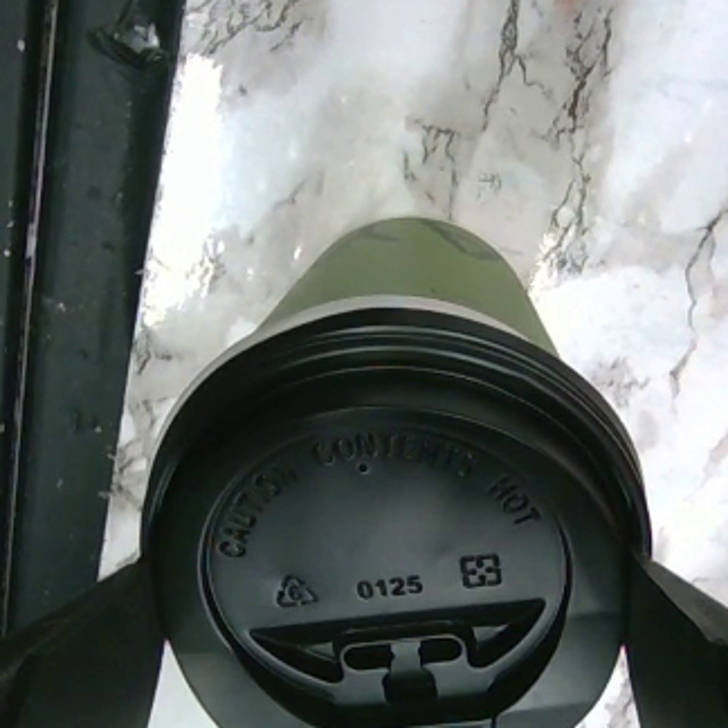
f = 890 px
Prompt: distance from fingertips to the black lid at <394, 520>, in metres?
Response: 0.016

